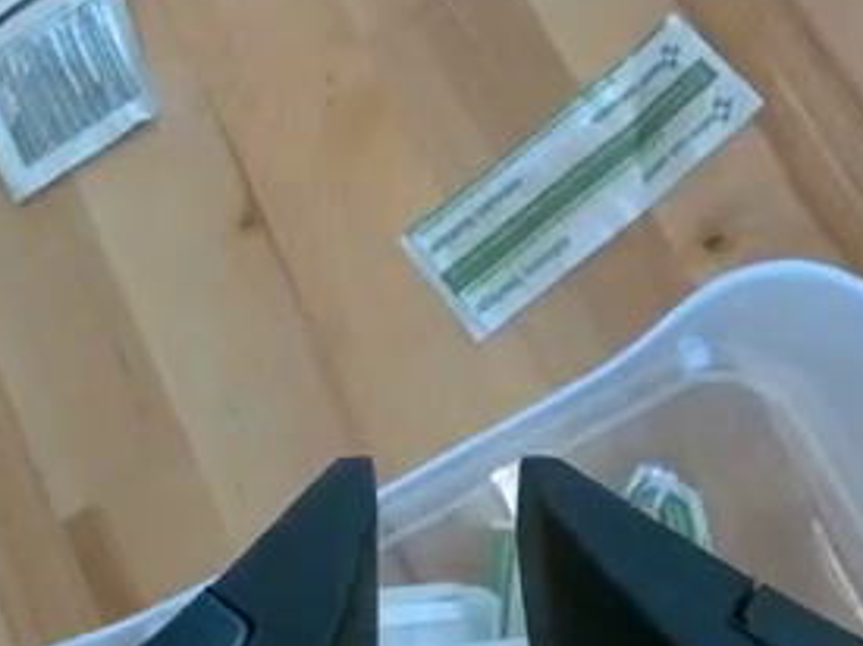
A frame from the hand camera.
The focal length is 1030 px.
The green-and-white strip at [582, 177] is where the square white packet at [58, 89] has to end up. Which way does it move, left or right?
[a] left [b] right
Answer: b
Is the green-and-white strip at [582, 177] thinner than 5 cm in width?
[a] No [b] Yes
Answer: b
